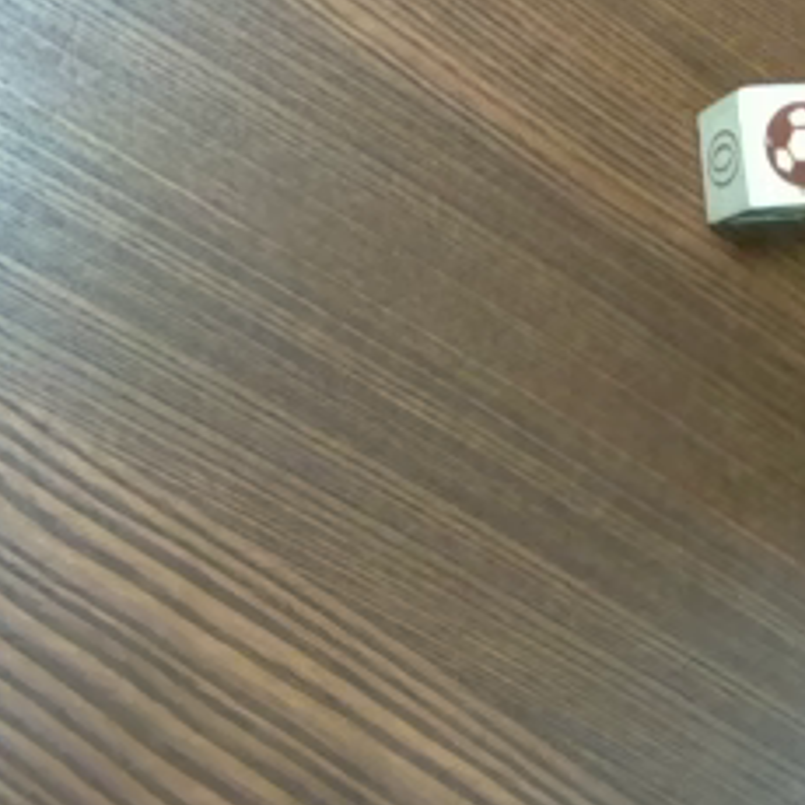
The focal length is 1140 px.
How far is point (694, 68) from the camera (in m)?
0.308
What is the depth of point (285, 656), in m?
0.278
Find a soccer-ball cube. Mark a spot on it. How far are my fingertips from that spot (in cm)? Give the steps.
Where the fingertips would meet: at (449, 733), depth ~ 9.5 cm
Soccer-ball cube: at (782, 173), depth ~ 27.7 cm
Forward = object depth - fingertip depth = 27.7 - 9.5 = 18.2 cm
Right of the fingertips ~ 7.9 cm
Down from the fingertips ~ -7.2 cm
Straight-line distance = sqrt(forward**2 + right**2 + down**2) = sqrt(18.2**2 + 7.9**2 + (-7.2)**2) = 21.1 cm
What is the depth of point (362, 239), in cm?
28.8
